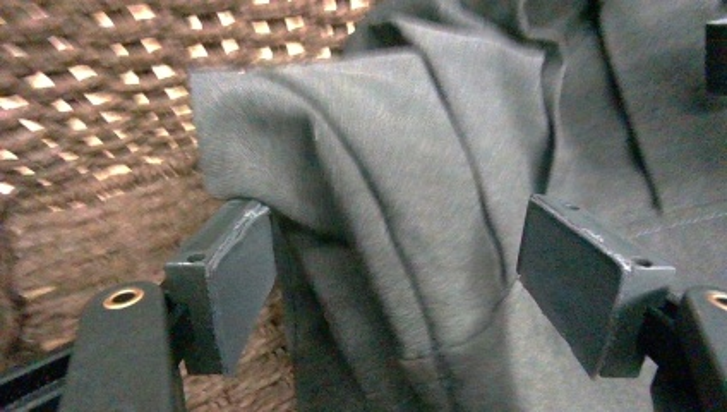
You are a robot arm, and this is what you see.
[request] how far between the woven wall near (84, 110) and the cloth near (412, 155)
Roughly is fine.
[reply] 0.13 m
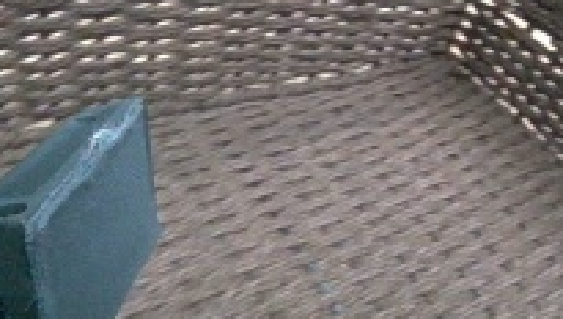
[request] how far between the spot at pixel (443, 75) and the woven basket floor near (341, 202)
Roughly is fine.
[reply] 0.15 m
